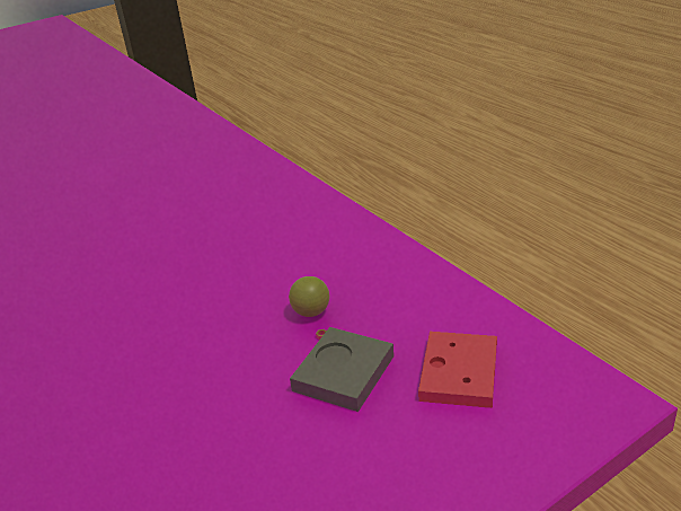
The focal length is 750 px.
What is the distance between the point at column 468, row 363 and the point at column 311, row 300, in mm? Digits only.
162
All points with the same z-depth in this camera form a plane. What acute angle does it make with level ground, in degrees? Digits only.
56
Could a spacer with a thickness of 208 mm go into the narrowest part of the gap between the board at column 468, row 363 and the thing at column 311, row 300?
no
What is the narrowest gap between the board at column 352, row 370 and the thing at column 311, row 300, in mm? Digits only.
28
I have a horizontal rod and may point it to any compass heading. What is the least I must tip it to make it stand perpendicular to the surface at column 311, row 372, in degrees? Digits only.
90
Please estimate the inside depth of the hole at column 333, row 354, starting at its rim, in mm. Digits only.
4
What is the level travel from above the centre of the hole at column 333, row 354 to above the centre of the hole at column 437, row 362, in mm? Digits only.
92
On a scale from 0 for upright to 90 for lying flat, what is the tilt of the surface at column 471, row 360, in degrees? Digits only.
90
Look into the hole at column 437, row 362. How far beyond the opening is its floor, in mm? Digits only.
6
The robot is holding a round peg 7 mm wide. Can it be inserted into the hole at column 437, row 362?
yes
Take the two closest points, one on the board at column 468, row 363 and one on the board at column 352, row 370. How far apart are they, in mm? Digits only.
30
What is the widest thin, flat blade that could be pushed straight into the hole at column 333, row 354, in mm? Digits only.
32
